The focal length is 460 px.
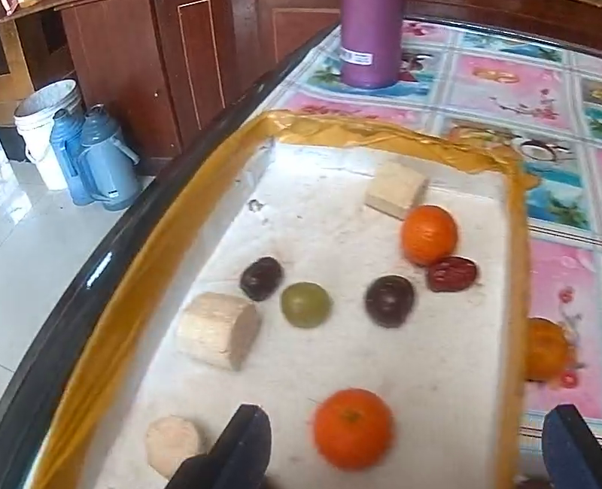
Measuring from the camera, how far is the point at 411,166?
314mm

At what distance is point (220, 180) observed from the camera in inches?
11.37

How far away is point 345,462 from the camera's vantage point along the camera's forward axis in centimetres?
17.5

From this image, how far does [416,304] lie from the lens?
25.0 cm

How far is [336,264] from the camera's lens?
0.908 feet

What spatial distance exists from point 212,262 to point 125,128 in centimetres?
149.3

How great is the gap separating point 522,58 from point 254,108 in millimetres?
321

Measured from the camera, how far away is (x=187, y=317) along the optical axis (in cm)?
22.0

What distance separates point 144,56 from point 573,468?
5.072 ft

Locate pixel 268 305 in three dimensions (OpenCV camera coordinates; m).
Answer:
(-0.019, 0.034, 0.259)

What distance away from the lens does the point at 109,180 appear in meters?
1.53

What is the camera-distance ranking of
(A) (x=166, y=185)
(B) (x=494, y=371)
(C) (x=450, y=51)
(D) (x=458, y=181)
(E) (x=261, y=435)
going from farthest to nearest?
1. (C) (x=450, y=51)
2. (A) (x=166, y=185)
3. (D) (x=458, y=181)
4. (B) (x=494, y=371)
5. (E) (x=261, y=435)

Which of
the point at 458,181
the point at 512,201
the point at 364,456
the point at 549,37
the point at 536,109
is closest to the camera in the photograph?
the point at 364,456

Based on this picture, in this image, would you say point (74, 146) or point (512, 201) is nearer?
point (512, 201)

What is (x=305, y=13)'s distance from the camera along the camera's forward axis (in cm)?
127.5

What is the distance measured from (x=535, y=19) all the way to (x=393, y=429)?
1235 millimetres

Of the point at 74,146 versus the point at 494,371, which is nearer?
the point at 494,371

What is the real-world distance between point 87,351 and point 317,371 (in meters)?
0.12

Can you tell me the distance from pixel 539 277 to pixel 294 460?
0.593 feet

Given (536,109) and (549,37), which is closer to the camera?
(536,109)

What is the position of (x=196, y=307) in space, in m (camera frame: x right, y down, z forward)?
(-0.053, 0.030, 0.226)

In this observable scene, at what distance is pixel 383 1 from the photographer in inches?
15.40

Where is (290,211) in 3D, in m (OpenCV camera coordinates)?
(-0.007, -0.022, 0.311)
